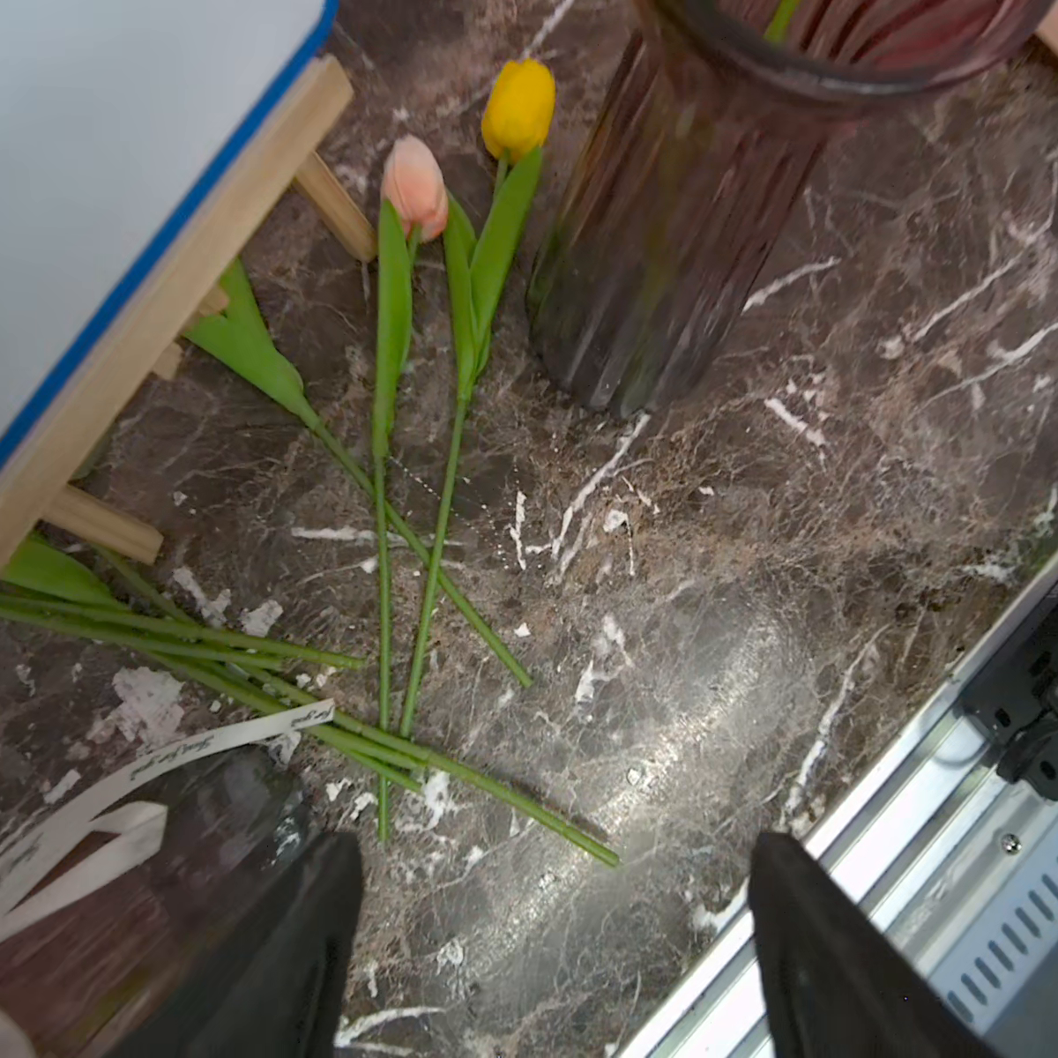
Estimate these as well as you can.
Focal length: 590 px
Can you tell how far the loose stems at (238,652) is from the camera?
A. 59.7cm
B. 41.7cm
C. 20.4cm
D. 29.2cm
D.
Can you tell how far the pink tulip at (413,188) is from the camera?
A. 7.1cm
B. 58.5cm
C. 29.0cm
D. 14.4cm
C.
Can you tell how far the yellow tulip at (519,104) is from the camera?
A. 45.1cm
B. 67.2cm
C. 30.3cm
C.
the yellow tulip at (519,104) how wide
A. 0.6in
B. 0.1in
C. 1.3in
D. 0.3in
C.
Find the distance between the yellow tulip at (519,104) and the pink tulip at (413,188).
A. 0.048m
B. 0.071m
B.
